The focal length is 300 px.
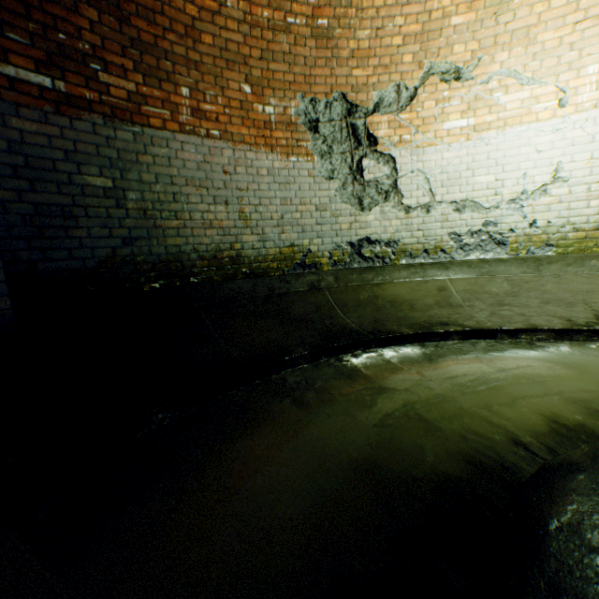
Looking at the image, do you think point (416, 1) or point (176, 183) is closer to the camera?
point (176, 183)

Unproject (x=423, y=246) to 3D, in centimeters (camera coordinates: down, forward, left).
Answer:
(-76, 431, -178)

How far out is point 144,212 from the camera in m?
3.10

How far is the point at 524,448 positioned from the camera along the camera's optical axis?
4.56 feet

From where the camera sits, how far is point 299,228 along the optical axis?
163 inches

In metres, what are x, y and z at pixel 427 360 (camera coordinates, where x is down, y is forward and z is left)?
(0.52, 2.53, -1.08)

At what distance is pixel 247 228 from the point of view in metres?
3.83

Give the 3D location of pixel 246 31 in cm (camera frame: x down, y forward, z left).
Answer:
(-303, 339, 60)

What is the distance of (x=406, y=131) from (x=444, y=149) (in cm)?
56

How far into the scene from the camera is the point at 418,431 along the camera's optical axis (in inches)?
61.9

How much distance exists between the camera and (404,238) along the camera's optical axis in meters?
4.32

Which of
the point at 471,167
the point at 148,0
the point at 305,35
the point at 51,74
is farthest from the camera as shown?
the point at 471,167

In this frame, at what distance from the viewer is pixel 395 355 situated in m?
2.72

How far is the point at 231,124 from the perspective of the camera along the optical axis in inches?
141

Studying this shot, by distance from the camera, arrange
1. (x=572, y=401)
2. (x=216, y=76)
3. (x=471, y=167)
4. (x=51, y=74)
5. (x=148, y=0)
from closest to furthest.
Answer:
(x=572, y=401)
(x=51, y=74)
(x=148, y=0)
(x=216, y=76)
(x=471, y=167)

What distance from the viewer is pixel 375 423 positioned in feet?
5.50

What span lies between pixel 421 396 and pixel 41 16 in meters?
4.06

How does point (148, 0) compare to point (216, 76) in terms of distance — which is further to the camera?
point (216, 76)

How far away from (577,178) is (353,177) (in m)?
2.69

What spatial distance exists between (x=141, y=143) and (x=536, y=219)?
15.7 ft

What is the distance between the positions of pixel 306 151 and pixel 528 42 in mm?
2839

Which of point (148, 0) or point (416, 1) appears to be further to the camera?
point (416, 1)

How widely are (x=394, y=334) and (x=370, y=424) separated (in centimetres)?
142
